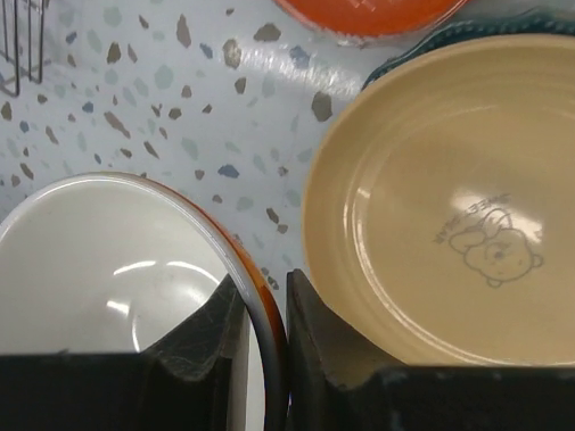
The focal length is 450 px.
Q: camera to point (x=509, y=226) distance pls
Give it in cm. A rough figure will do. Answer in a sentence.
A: In camera coordinates, point (x=509, y=226) has a depth of 22cm.
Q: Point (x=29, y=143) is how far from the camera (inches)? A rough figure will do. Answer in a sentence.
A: Relative to the camera, point (x=29, y=143) sits at a depth of 18in.
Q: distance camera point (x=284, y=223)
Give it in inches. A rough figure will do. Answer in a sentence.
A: The camera is separated from point (x=284, y=223) by 14in.
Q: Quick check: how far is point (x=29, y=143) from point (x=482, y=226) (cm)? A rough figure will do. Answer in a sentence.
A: The vector from point (x=29, y=143) to point (x=482, y=226) has a length of 44cm.
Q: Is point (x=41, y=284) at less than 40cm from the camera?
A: Yes
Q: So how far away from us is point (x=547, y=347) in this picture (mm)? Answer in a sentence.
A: In camera coordinates, point (x=547, y=347) has a depth of 234mm.
